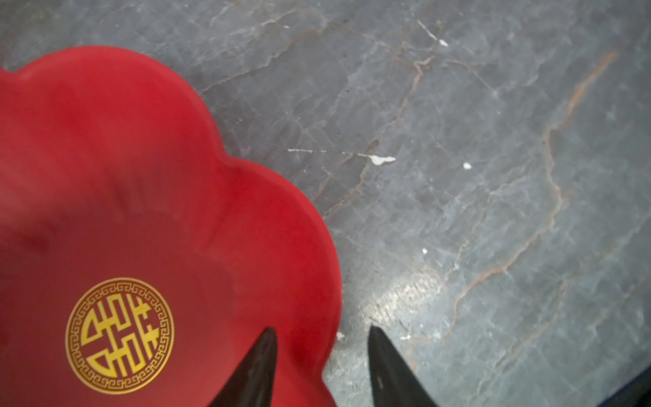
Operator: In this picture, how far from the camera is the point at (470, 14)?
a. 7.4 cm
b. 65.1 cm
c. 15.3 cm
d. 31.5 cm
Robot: c. 15.3 cm
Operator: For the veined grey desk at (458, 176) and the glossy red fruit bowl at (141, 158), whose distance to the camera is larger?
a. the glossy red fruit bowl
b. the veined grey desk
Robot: b. the veined grey desk
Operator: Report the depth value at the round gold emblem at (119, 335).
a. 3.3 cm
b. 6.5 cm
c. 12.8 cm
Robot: c. 12.8 cm
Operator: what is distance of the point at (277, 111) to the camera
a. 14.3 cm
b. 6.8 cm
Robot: a. 14.3 cm
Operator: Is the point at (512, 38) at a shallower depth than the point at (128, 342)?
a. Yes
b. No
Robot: b. No
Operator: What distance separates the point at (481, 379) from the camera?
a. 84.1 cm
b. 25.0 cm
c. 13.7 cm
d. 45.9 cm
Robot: c. 13.7 cm
